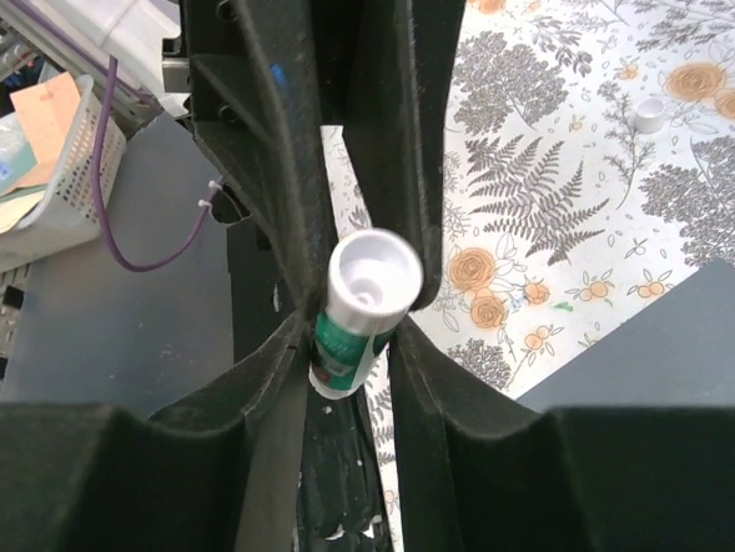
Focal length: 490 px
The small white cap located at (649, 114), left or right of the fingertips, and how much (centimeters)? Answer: Something like 23 centimeters to the right.
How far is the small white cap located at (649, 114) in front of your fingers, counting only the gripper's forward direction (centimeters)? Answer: Roughly 25 centimeters ahead of the tips.
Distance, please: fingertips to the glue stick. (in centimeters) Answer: 5 centimeters away.
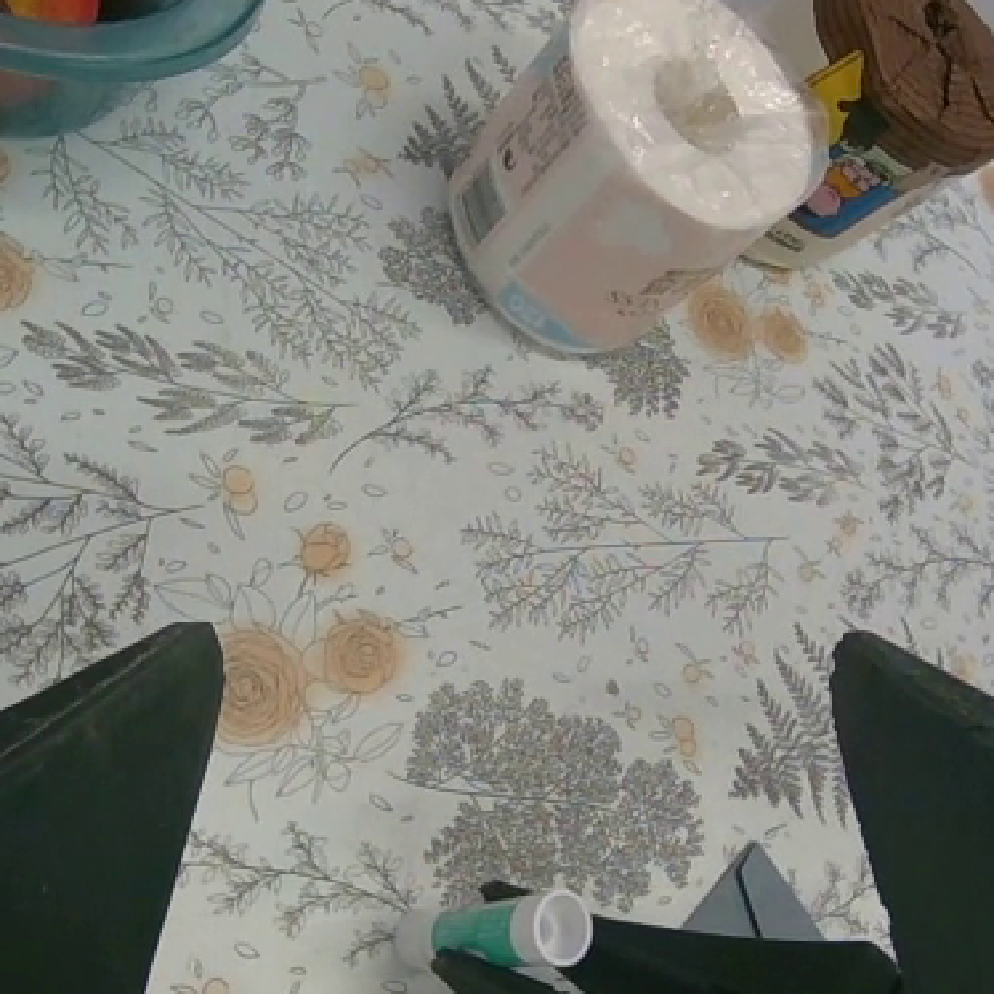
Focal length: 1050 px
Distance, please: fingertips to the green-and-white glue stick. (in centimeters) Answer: 16 centimeters away.
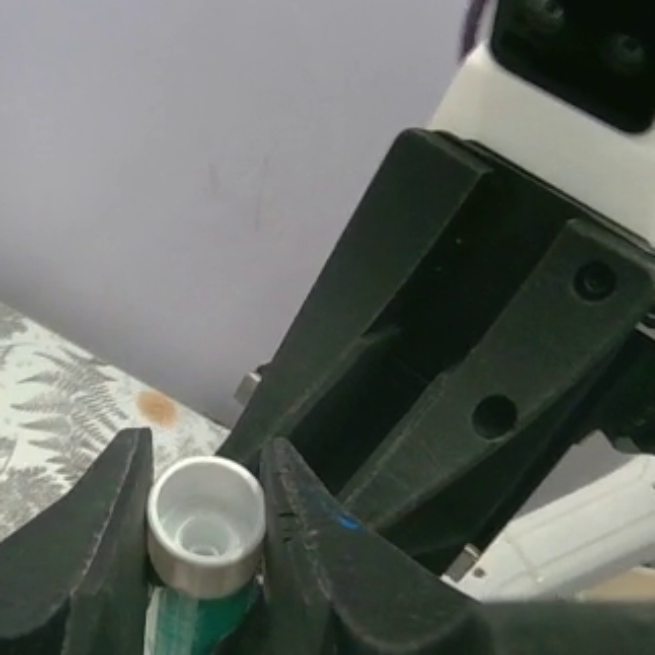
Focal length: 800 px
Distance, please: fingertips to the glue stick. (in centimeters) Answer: 2 centimeters away.
